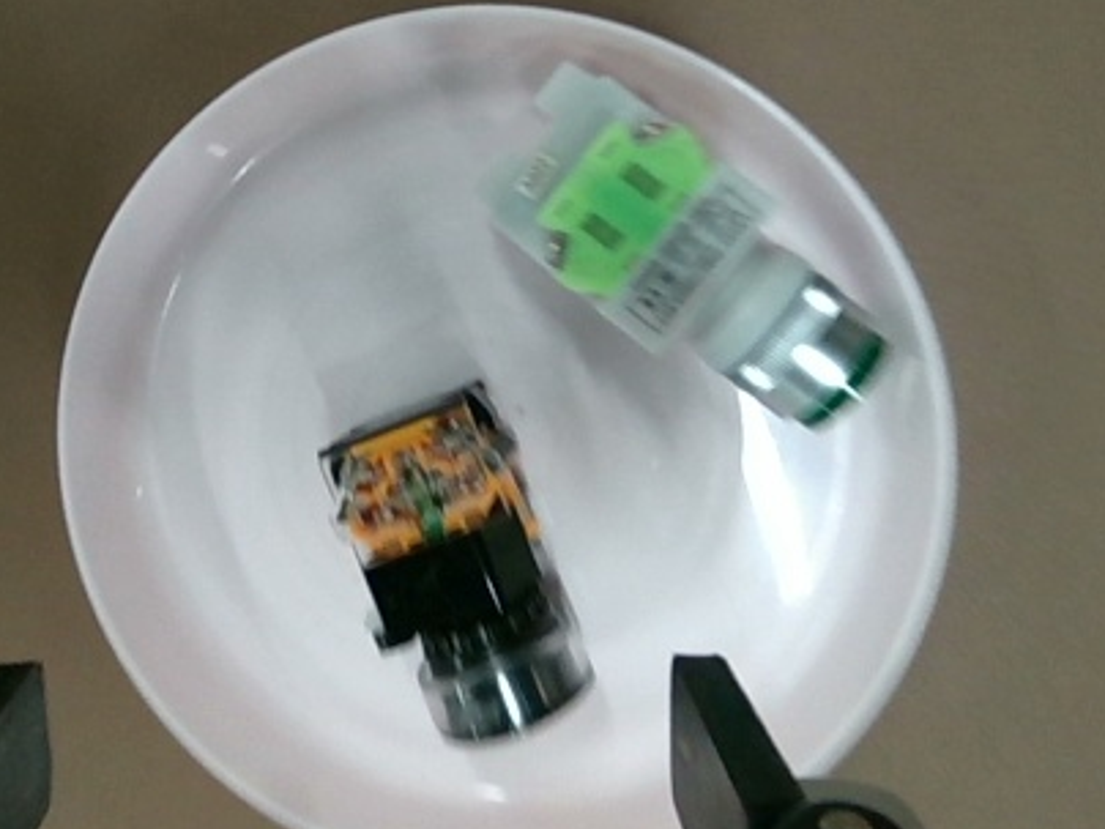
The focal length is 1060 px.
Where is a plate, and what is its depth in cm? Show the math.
Position in the image: (302, 272)
Endpoints: (135, 683), (870, 207)
Span in pixels = √((870 - 135)² + (683 - 207)²) = 876 px
Physical span ≈ 18.3 cm
Distance = focal length · physical span / span in pixels = 1060 · 18.3 / 876 = 22.1 cm
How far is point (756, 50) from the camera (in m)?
0.219
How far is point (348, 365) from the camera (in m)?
0.237
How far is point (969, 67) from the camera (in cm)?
21.2
